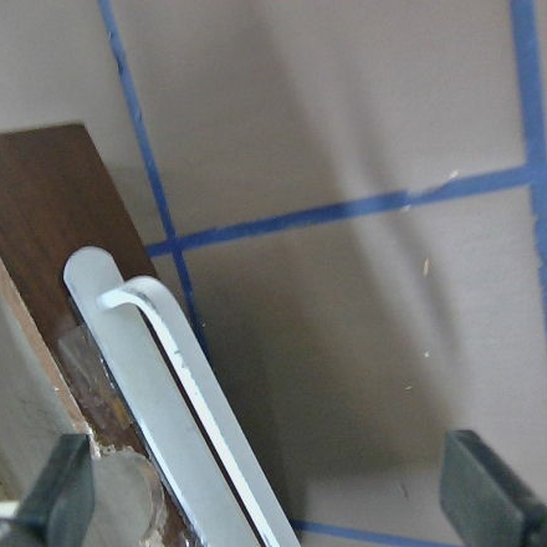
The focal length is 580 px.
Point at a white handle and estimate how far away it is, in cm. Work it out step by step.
Pixel: (118, 330)
Edge pixels: (150, 445), (227, 405)
Size in pixels = √((227 - 150)² + (445 - 405)²) = 87 px
Actual size ≈ 3.7 cm
Depth = focal length × actual size / size in pixels = 580 × 3.7 / 87 = 24.7 cm
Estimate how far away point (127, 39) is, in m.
0.380
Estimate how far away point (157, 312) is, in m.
0.231
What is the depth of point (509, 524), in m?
0.109
